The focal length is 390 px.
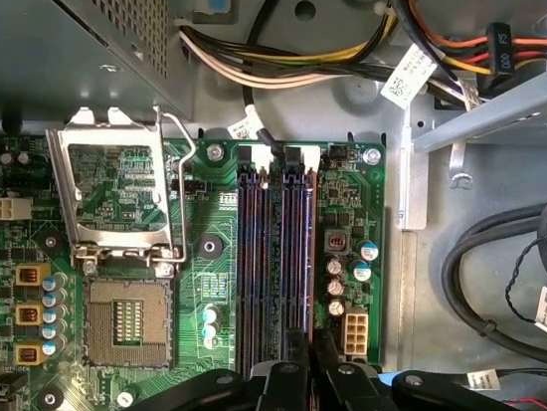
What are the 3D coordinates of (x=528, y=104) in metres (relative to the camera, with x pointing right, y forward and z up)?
(0.064, 0.097, 0.025)

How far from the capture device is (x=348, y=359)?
0.174 meters

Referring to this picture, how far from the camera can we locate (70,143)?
163 mm

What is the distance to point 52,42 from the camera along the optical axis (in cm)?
9.9

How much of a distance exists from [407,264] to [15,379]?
0.194 metres

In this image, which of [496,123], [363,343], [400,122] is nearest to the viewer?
[496,123]

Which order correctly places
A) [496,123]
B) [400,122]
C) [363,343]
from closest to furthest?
[496,123], [363,343], [400,122]

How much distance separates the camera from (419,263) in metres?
0.195

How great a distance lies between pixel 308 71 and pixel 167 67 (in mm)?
65

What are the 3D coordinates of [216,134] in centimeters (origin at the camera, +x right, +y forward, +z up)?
(-2.8, 19.2, 3.4)

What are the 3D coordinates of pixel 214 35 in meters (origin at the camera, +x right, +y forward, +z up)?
(-0.029, 0.193, 0.082)

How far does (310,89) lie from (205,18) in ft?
0.201

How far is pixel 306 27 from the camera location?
0.192 meters

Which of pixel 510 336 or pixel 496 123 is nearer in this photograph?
pixel 496 123

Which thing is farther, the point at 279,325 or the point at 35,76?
the point at 279,325

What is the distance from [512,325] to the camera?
0.190 m

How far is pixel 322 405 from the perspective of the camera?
0.379 ft

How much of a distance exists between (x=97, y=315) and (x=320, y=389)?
0.116 meters

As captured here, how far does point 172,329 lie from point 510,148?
0.611ft

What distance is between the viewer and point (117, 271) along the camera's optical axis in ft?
0.599

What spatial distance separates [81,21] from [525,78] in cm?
17.1

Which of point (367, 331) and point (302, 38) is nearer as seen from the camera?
point (367, 331)

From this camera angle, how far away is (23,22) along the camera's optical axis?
88 mm
